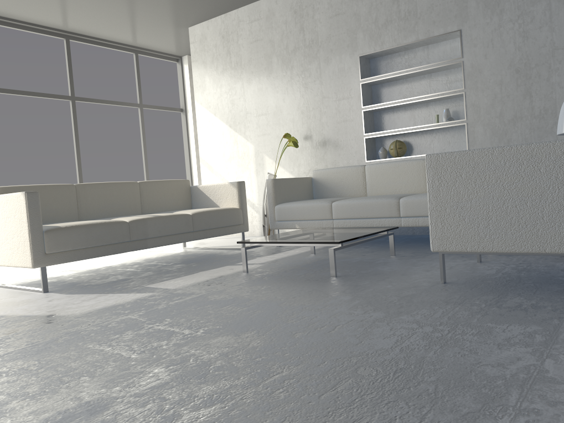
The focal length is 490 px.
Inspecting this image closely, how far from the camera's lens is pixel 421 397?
1093 millimetres

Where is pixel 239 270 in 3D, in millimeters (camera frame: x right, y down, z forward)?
(-266, 373, 3109)

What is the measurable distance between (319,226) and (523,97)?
1849mm

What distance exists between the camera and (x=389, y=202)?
141 inches

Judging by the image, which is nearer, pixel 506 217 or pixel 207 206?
pixel 506 217

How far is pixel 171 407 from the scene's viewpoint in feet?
3.76

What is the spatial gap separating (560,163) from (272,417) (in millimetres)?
1493

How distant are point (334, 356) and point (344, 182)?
10.4 ft

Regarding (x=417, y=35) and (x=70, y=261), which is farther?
(x=417, y=35)

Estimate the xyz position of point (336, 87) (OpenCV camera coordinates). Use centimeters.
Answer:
(52, -119, 471)

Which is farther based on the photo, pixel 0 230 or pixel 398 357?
pixel 0 230

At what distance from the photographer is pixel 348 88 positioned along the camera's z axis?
464 cm

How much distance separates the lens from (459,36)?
4181 mm

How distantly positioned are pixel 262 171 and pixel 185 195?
113cm

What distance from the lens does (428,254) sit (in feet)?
10.3

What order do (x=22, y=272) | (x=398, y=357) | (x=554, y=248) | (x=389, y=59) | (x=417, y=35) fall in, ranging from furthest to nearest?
(x=389, y=59), (x=417, y=35), (x=22, y=272), (x=554, y=248), (x=398, y=357)

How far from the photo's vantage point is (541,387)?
1.10 meters

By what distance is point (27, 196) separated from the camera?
9.09ft

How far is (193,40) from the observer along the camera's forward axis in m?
5.80

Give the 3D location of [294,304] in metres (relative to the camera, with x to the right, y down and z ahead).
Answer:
(0.05, 0.39, 2.08)

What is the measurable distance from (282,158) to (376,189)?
4.15 ft

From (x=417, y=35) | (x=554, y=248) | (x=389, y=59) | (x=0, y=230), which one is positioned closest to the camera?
(x=554, y=248)

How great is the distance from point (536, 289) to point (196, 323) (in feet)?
4.50
